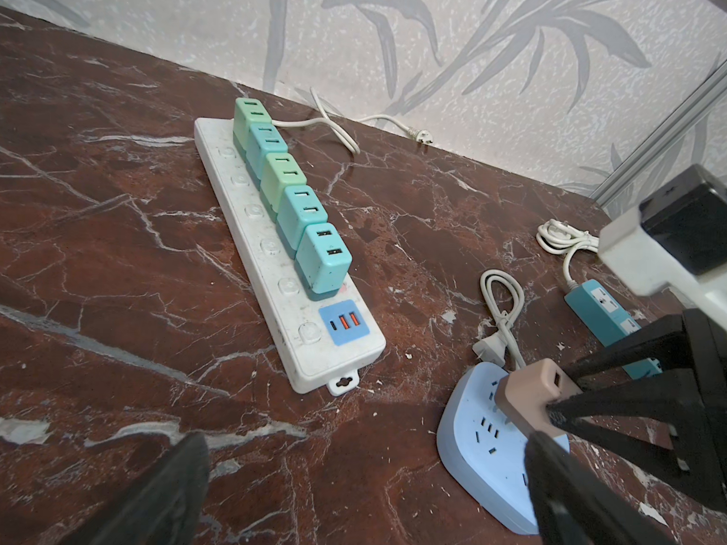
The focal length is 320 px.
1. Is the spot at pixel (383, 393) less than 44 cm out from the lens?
Yes.
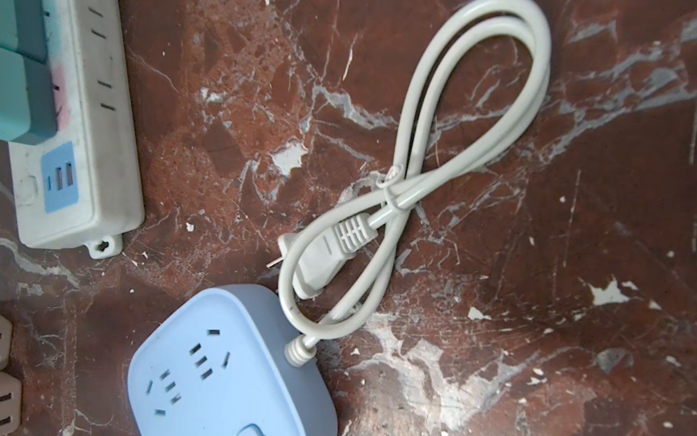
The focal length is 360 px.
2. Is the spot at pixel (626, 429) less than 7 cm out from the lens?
No.
